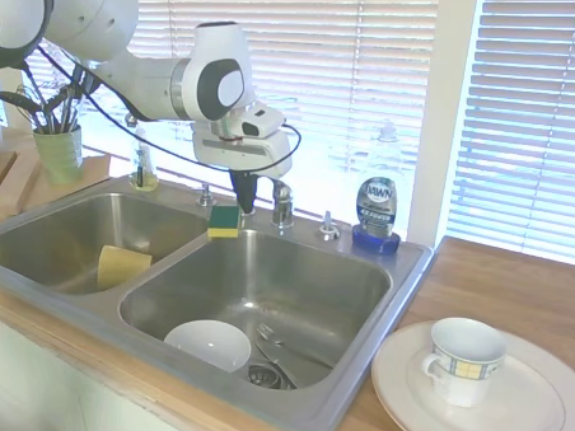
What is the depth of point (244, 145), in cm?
84.6
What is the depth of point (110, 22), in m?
0.515
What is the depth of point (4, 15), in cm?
36.1
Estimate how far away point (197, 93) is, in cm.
69.5
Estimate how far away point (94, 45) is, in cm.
53.0
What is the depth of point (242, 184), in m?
0.907
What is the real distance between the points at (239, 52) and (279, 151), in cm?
16.5
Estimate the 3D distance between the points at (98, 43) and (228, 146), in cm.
37.5
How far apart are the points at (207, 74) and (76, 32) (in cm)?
22.6
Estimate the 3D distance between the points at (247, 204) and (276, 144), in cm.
15.8
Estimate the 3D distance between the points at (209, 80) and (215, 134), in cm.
15.0
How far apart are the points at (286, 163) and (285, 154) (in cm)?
1.5
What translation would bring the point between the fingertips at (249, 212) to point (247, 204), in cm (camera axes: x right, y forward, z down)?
-0.6, -2.5, -1.6
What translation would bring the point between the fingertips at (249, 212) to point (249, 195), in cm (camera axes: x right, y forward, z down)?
-0.2, -3.9, -3.2
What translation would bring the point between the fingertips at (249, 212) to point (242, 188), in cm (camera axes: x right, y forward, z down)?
-1.6, -3.8, -4.3
